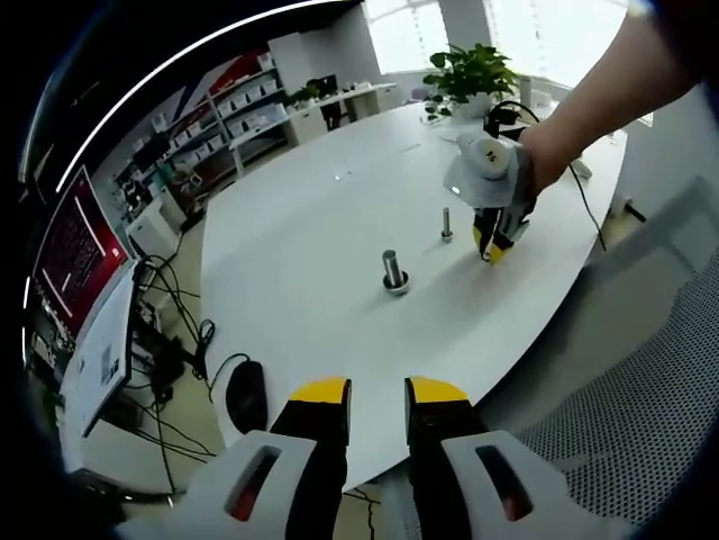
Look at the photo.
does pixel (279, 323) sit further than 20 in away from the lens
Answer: No.
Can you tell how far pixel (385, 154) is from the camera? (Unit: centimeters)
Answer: Approximately 66.5 cm.
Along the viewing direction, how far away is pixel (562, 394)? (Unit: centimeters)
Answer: Approximately 19.0 cm.
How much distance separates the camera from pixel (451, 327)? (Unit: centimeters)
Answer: Approximately 28.1 cm.
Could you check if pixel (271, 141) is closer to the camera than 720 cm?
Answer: Yes.
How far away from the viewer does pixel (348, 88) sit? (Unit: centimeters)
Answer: Approximately 291.2 cm.
